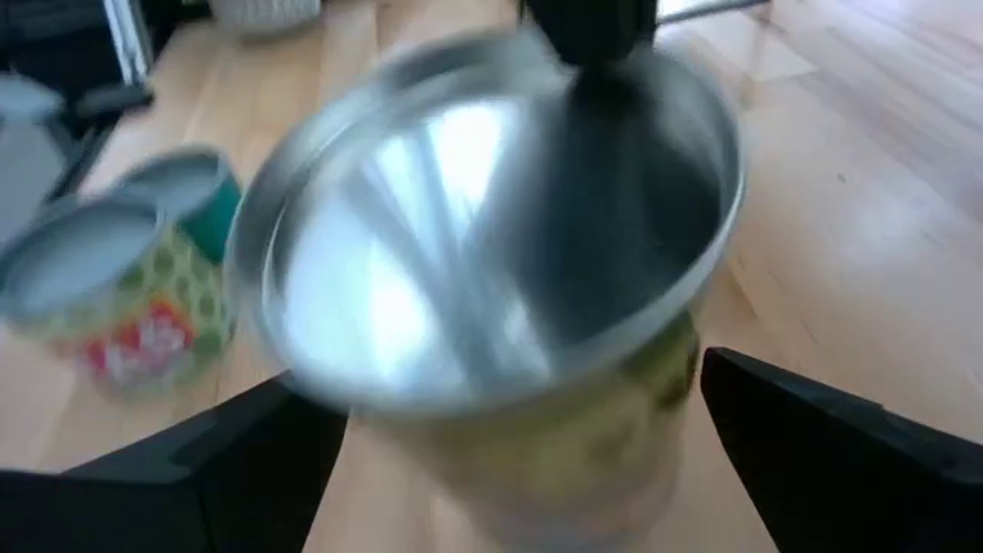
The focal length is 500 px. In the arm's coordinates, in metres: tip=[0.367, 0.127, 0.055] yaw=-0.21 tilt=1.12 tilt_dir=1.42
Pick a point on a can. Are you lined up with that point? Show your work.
Can: at (111, 286)
Going straight down, the gripper lands at: (548, 487)
Error right in the image: about -0.138 m
Error up in the image: about 0.050 m
Image right, in the arm's axes = (cos(yaw), sin(yaw)) = (cos(-0.21), sin(-0.21)) = (0.978, -0.208)
Image up, in the arm's axes = (-sin(yaw), cos(yaw)) = (0.208, 0.978)
Move = error right * image right + error up * image up = -0.138 * (0.978, -0.208) + 0.050 * (0.208, 0.978) = (-0.125, 0.078) m
New position = tip + move = (0.367, 0.127) + (-0.125, 0.078) = (0.242, 0.205) m
Length of the move = sqrt((-0.125)^2 + 0.078^2) = 0.147 m
Lined up (within 0.02 m)? 0.147 >= 0.02, so no
